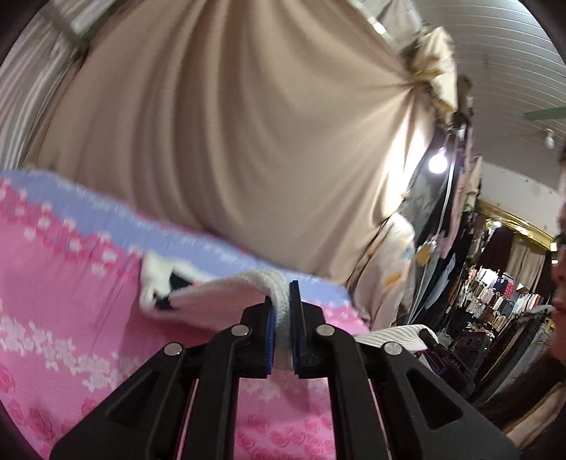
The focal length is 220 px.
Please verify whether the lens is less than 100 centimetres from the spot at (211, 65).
Yes.
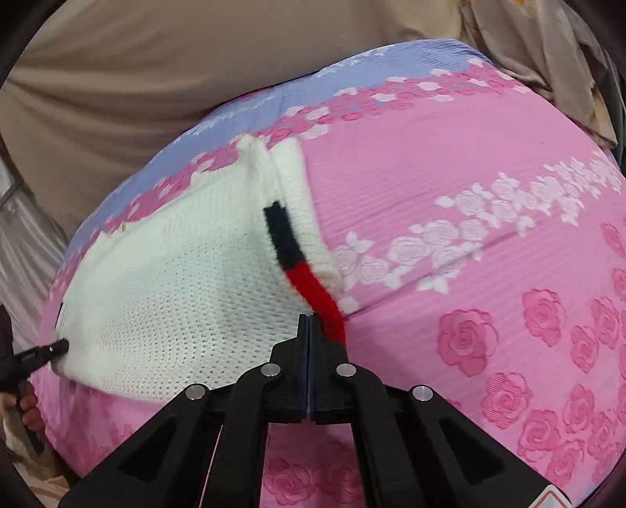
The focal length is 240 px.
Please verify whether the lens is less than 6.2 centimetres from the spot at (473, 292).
No.
